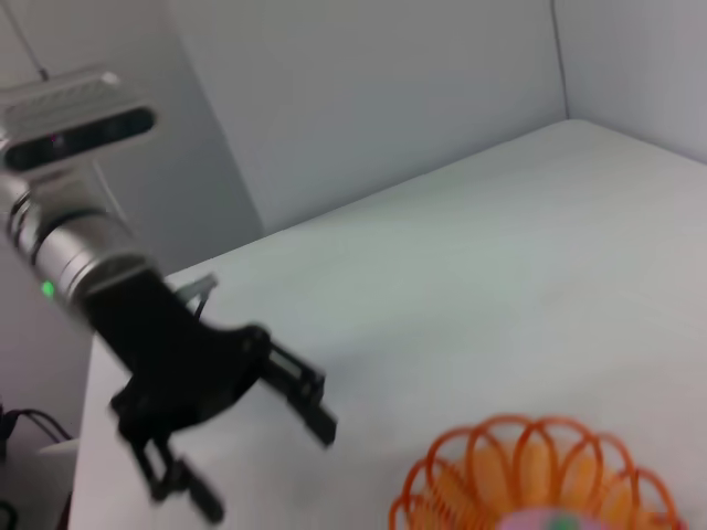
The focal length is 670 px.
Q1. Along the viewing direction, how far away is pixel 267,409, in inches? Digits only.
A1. 19

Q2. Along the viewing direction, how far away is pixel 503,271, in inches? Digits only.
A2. 21

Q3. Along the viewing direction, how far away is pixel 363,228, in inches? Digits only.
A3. 27

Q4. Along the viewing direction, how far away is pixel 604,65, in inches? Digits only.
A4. 27

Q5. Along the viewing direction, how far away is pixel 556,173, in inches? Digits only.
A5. 26

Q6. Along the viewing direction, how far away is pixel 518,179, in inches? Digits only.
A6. 27

